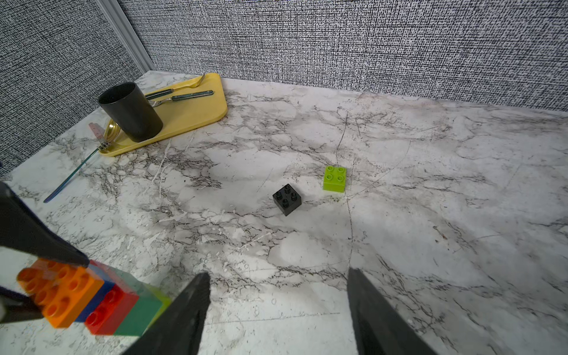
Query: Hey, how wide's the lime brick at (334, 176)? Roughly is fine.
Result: About 32 millimeters, judging by the image.
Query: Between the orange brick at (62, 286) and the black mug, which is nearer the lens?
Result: Going with the orange brick.
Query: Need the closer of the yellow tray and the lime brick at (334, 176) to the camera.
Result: The lime brick is closer.
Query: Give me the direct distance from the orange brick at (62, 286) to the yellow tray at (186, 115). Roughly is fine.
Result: Best guess: 433 millimeters.
